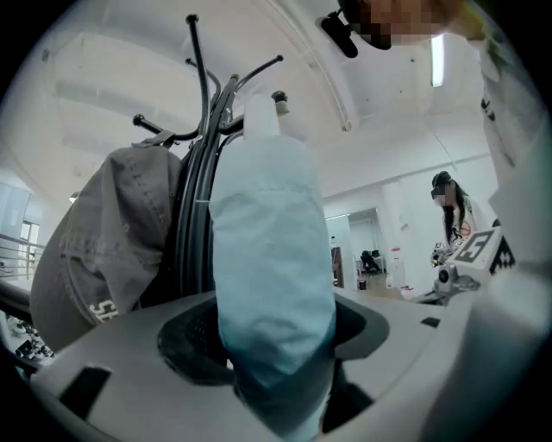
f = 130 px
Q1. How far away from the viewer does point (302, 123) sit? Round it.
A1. about 2.2 metres

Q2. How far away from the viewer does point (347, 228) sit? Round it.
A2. about 3.6 metres

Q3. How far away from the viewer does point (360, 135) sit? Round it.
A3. about 2.0 metres

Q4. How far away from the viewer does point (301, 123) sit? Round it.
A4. about 2.2 metres

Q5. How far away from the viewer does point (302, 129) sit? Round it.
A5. about 2.3 metres

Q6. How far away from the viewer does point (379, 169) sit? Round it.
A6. about 1.8 metres

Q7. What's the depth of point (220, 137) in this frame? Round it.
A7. about 0.2 metres

